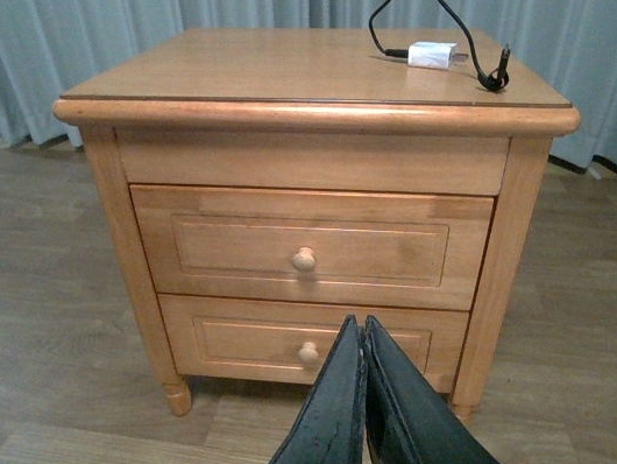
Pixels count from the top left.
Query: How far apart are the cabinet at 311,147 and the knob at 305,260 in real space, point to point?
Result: Looks like 11.9 centimeters.
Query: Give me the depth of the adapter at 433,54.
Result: Depth: 48.8 centimeters.
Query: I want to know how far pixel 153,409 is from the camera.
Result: About 71.8 centimeters.
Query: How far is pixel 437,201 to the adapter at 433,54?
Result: Approximately 16.3 centimeters.
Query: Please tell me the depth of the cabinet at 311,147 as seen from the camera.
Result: It's 43.8 centimeters away.
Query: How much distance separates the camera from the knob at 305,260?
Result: Around 48.3 centimeters.
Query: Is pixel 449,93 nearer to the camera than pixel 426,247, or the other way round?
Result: Pixel 449,93 sits closer.
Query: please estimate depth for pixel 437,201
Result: The camera is 45.2 centimeters from pixel 437,201.
